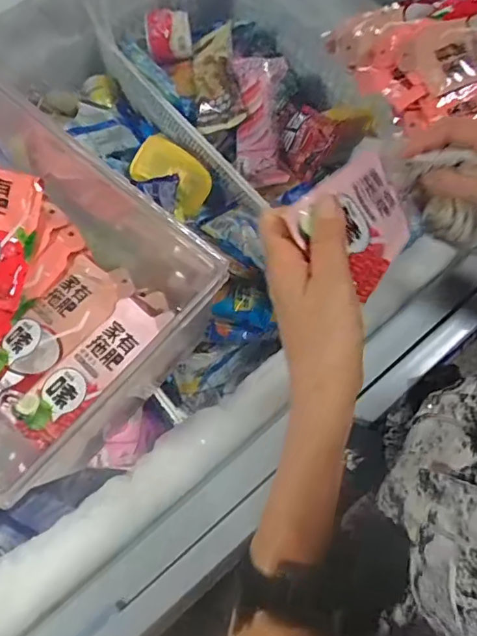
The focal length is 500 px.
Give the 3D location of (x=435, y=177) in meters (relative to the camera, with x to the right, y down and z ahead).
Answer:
(0.161, -0.115, 0.409)

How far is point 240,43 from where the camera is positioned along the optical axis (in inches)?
30.18

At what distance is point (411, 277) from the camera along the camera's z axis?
20.47 inches

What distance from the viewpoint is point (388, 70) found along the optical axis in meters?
0.512

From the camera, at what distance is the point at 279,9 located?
73.0cm

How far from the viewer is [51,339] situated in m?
0.428

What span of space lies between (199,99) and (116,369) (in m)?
0.463

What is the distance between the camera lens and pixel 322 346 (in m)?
0.270

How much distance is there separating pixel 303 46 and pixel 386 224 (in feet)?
1.698

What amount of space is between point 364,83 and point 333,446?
41.2 cm

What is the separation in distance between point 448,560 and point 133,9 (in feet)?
2.627

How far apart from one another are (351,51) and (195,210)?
297 mm

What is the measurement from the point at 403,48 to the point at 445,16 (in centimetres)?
5.5

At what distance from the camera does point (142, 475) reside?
460 mm

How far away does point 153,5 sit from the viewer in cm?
75.1

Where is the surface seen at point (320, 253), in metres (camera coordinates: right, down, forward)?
(0.046, -0.037, 0.285)

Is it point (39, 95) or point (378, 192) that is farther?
point (39, 95)

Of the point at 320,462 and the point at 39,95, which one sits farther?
the point at 39,95

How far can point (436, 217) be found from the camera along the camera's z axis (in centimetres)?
40.6

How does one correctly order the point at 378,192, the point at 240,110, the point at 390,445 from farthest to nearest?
the point at 240,110, the point at 390,445, the point at 378,192

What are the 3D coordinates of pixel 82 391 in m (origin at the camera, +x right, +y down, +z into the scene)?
(-0.127, 0.060, 0.408)

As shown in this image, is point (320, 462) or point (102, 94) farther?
point (102, 94)

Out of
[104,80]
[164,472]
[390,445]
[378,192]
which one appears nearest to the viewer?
[378,192]
